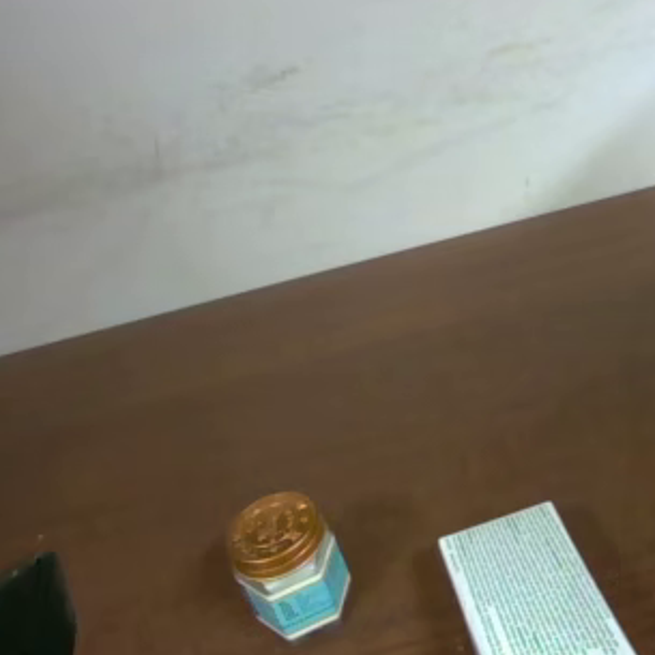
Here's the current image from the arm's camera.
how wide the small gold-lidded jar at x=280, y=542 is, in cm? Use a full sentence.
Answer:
The real width of the small gold-lidded jar at x=280, y=542 is roughly 4.1 centimetres.
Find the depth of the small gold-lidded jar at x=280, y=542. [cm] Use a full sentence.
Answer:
The estimated depth of the small gold-lidded jar at x=280, y=542 from the camera is 27.9 centimetres.
